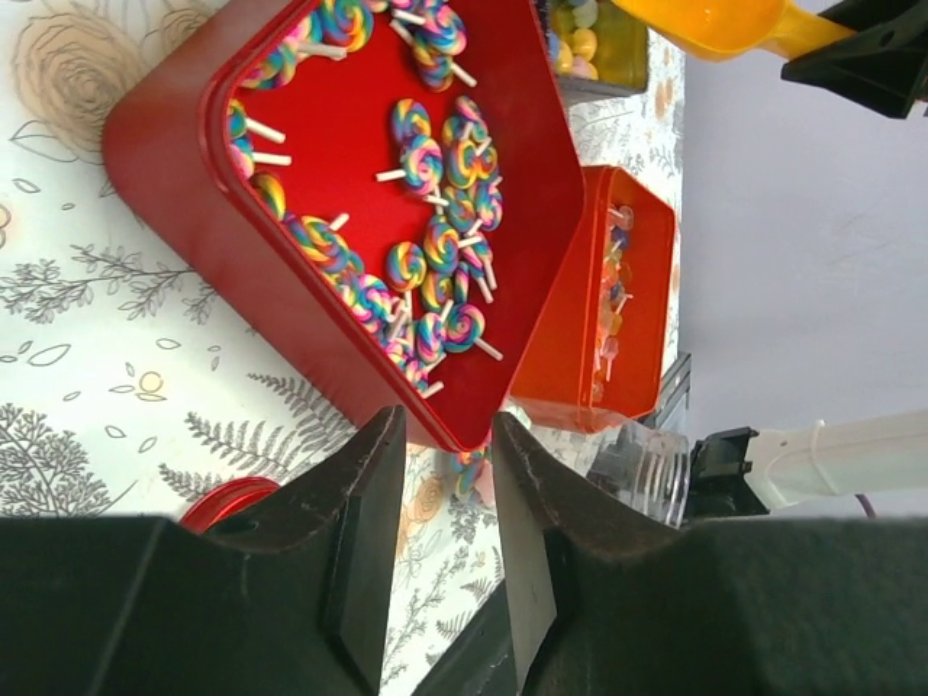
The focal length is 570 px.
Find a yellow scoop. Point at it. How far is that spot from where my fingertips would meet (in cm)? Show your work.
Where the fingertips would meet: pixel (447, 422), depth ≈ 14.9 cm
Yellow scoop: pixel (714, 29), depth ≈ 36.1 cm
Ahead = object depth − fingertip depth = 36.1 − 14.9 = 21.2 cm
Right of the fingertips ≈ 17.0 cm
Down from the fingertips ≈ -22.6 cm
Total distance = √(ahead² + right² + down²) = √(21.2² + 17.0² + (-22.6)²) = 35.3 cm
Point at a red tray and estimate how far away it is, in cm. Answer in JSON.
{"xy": [168, 166], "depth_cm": 15.5}
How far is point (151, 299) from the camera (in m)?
0.189
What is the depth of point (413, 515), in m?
0.327
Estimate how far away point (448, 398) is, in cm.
28.9
